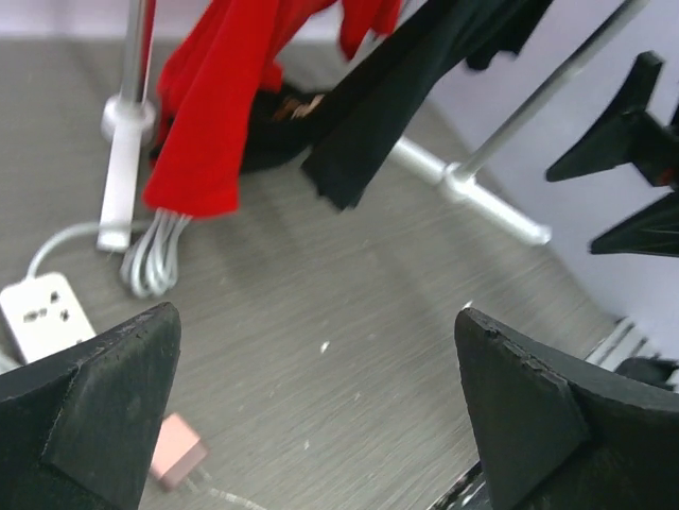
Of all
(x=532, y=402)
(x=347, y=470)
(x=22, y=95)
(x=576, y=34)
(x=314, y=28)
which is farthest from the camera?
(x=314, y=28)

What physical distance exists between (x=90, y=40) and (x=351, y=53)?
1.165ft

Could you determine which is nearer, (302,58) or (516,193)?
(302,58)

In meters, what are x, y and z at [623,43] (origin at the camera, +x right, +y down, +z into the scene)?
(0.421, -0.315, 0.692)

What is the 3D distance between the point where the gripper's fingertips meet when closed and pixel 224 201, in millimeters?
258

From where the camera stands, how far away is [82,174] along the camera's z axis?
0.480 metres

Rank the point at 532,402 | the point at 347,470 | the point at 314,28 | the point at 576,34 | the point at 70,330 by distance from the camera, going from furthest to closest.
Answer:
the point at 314,28
the point at 576,34
the point at 347,470
the point at 70,330
the point at 532,402

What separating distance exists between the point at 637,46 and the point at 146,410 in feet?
2.688

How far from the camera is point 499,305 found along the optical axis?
664 mm

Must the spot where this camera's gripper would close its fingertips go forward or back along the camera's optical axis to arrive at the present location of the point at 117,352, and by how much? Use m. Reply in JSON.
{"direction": "back", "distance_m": 0.049}

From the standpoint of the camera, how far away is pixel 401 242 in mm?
644

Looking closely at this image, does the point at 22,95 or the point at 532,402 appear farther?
the point at 22,95

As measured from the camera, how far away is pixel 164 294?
451 mm

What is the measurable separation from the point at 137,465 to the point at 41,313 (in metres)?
0.301

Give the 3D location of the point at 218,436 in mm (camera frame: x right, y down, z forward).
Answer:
(-108, 161, 403)

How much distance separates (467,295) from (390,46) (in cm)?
39.5

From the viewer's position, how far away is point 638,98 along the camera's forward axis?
37.8cm

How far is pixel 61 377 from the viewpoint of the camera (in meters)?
0.080

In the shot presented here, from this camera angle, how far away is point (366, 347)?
52.3cm

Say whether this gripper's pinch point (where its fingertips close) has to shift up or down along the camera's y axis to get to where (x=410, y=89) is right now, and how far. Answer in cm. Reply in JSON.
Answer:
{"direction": "up", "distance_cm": 13.4}

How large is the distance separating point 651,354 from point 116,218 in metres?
0.830

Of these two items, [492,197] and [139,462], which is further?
[492,197]

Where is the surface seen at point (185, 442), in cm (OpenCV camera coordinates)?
(-12.5, 15.1, 36.4)

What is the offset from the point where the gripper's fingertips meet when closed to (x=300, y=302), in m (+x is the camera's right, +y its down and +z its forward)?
(-0.036, 0.034, 0.369)

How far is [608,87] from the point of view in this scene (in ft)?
2.358

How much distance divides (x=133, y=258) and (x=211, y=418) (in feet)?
0.547

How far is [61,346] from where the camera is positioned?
34.3cm
